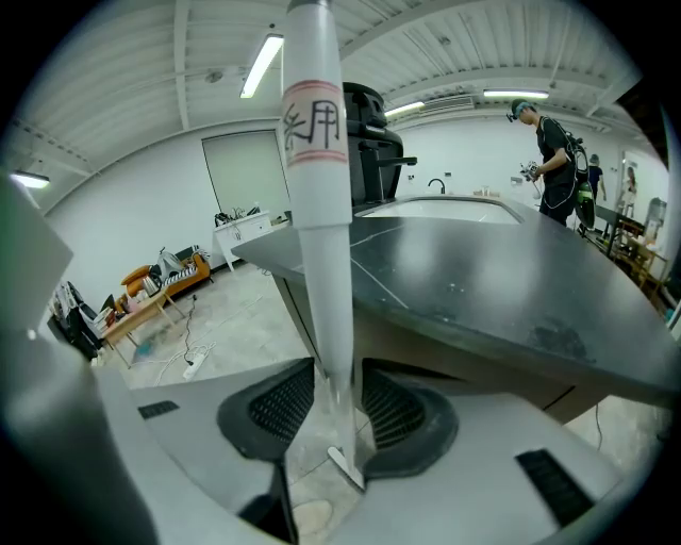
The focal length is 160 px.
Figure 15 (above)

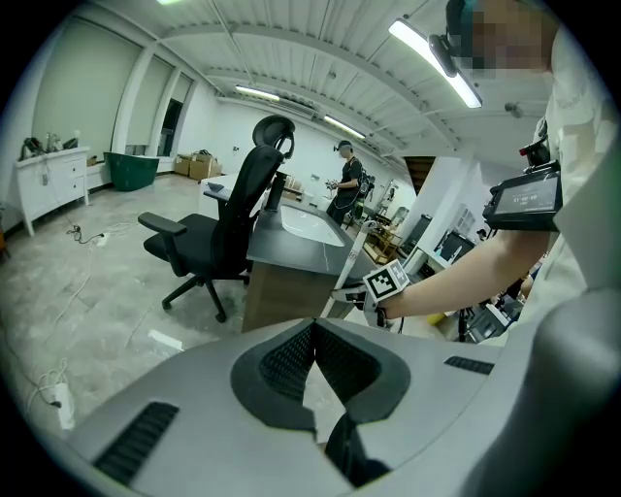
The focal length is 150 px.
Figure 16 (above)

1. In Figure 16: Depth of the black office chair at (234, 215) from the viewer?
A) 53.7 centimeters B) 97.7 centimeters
A
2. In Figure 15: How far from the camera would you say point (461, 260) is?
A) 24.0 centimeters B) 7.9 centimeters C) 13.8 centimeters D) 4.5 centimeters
B
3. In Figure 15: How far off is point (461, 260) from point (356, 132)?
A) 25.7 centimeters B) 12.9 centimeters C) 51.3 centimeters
C
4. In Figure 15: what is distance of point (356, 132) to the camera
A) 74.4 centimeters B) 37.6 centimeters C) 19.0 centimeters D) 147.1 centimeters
B
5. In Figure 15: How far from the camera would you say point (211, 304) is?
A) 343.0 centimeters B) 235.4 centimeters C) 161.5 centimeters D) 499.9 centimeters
C
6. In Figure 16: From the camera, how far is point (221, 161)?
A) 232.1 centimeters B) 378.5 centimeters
B
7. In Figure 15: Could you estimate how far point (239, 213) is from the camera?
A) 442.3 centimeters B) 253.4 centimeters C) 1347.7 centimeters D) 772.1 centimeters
B
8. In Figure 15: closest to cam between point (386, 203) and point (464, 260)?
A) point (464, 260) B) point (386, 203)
A
